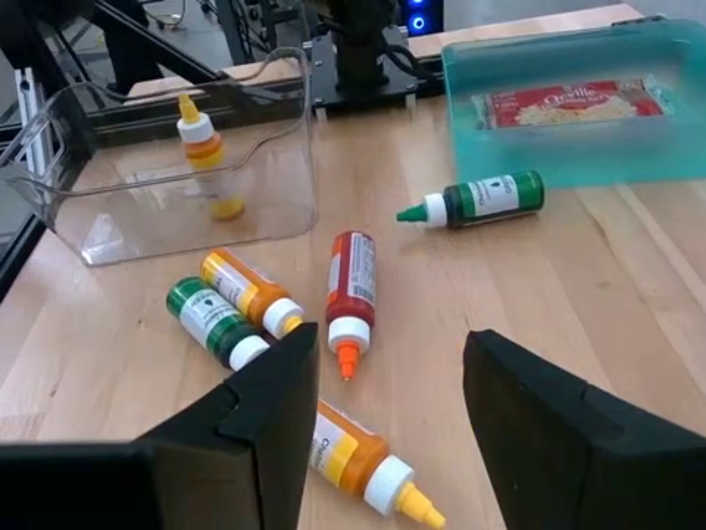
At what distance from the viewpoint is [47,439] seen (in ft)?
1.04

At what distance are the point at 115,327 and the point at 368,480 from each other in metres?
0.25

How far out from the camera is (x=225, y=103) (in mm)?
574

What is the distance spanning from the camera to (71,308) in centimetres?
40.4

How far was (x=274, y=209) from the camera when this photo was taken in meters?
0.42

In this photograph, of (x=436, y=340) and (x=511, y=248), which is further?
(x=511, y=248)

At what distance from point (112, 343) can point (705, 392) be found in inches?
16.01

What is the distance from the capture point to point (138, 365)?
0.35 meters

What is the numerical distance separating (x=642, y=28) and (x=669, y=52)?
0.126 ft

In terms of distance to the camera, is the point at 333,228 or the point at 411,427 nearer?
the point at 411,427

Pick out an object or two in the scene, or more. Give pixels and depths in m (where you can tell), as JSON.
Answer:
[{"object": "yellow-capped sauce bottle", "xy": [196, 131], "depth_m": 0.426}, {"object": "clear container", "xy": [162, 175]}]

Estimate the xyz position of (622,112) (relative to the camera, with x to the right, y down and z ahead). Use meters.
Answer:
(0.268, -0.151, 0.471)

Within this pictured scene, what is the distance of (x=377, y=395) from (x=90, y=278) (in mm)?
289

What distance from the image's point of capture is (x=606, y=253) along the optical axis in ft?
1.20

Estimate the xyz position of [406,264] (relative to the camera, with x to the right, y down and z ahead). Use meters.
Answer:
(0.043, -0.001, 0.388)

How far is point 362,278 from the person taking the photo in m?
0.34

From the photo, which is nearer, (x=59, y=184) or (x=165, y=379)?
(x=165, y=379)

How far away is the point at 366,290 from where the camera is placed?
33.4cm
